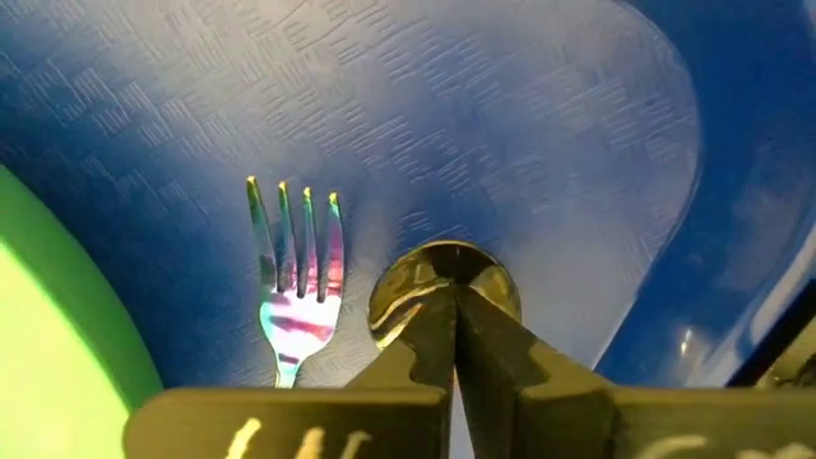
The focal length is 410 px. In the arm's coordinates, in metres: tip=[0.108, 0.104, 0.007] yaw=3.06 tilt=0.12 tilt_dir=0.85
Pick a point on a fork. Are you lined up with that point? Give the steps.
Fork: pixel (298, 307)
Where the gripper would land: (449, 280)
Gap right in the image: about -0.044 m
Gap up in the image: about -0.009 m
Image right, in the arm's axes = (cos(yaw), sin(yaw)) = (cos(3.06), sin(3.06)) = (-0.997, 0.082)
Image up, in the arm's axes = (-sin(yaw), cos(yaw)) = (-0.082, -0.997)
Move = gap right * image right + gap up * image up = -0.044 * (-0.997, 0.082) + (-0.009) * (-0.082, -0.997) = (0.045, 0.005) m
Target = tip + move = (0.108, 0.104) + (0.045, 0.005) = (0.153, 0.109) m
Distance to move = sqrt(0.045^2 + 0.005^2) = 0.045 m
Lined up (within 0.02 m)? 0.045 >= 0.02, so no
